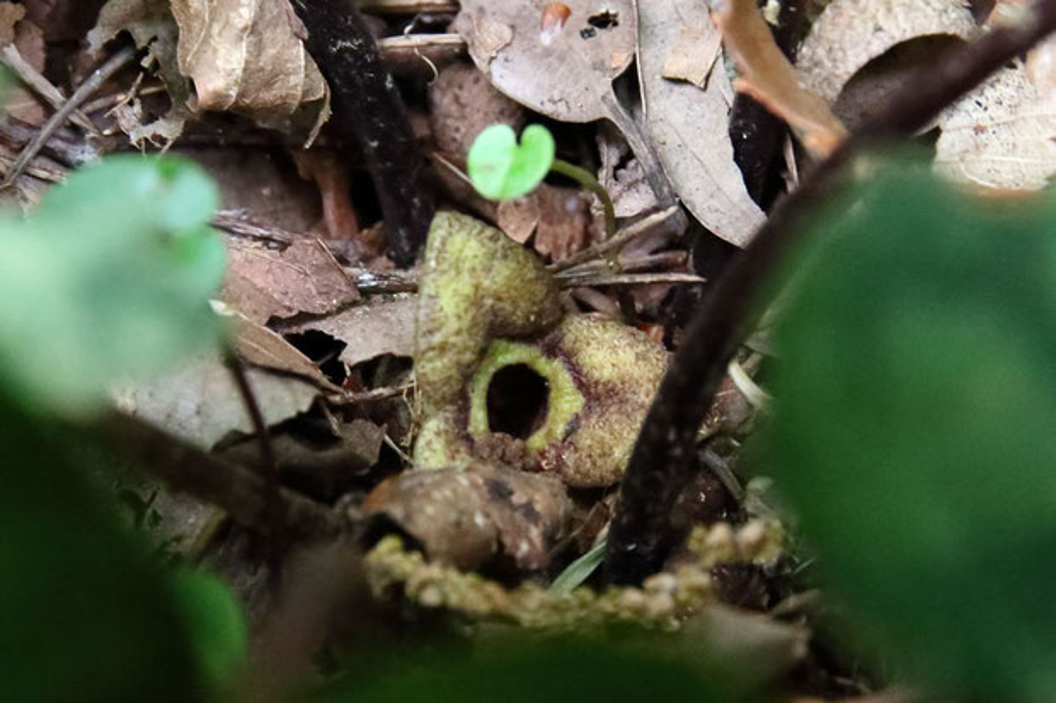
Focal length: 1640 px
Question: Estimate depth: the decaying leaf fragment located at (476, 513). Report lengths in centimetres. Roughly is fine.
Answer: about 19 centimetres

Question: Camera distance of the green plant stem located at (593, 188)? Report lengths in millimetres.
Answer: about 222 millimetres

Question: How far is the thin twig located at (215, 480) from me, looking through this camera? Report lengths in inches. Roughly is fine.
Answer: about 7 inches

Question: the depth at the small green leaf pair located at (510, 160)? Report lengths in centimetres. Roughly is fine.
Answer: about 20 centimetres

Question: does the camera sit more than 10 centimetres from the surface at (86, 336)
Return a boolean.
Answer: true

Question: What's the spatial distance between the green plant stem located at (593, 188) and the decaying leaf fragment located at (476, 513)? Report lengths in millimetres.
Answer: about 56 millimetres

